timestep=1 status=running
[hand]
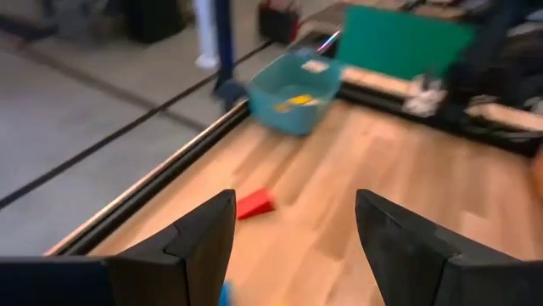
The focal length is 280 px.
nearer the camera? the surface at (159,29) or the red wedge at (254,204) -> the red wedge at (254,204)
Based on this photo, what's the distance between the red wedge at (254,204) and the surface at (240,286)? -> approx. 4.3 inches
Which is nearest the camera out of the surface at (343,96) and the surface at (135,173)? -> the surface at (343,96)
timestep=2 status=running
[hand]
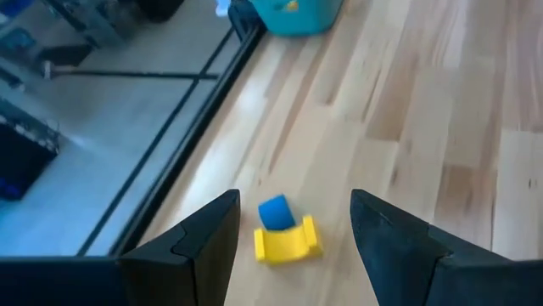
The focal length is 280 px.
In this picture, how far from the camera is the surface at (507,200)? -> approx. 9.3 inches
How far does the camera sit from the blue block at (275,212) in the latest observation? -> approx. 11.3 inches
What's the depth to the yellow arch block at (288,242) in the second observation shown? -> approx. 10.8 inches
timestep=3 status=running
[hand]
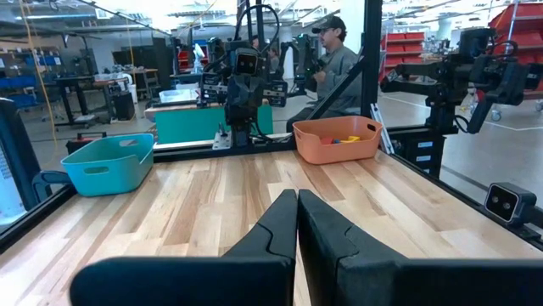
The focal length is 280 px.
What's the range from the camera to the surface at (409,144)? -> approx. 31.6 inches
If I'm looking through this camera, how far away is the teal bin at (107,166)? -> approx. 21.0 inches
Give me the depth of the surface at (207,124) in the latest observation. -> approx. 66.1 inches
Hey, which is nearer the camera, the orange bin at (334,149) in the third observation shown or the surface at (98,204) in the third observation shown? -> the surface at (98,204) in the third observation shown
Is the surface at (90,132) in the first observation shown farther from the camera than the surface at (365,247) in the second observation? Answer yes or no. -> yes
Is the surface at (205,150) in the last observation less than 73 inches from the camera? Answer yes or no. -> yes
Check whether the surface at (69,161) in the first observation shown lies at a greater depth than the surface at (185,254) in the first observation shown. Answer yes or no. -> yes
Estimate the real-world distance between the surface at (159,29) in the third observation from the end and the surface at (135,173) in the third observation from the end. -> approx. 83.7 inches
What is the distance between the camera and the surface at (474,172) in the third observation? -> approx. 98.5 inches
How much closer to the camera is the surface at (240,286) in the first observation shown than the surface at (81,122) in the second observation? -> 84.6 inches
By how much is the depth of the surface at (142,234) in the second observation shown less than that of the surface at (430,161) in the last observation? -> 18.0 inches
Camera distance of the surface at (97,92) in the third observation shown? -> approx. 174.7 inches
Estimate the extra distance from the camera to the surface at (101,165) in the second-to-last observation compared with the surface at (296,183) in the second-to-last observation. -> approx. 66.3 inches
